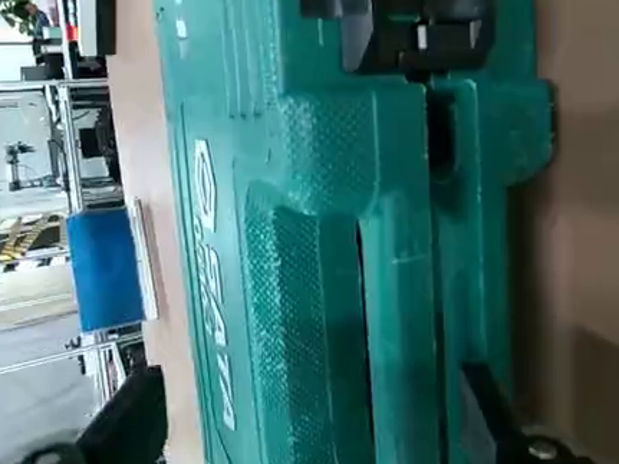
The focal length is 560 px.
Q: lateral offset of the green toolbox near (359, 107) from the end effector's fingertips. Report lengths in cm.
right: 1.2 cm
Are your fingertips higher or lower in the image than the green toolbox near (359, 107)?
lower
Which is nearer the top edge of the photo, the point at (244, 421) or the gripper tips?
the gripper tips
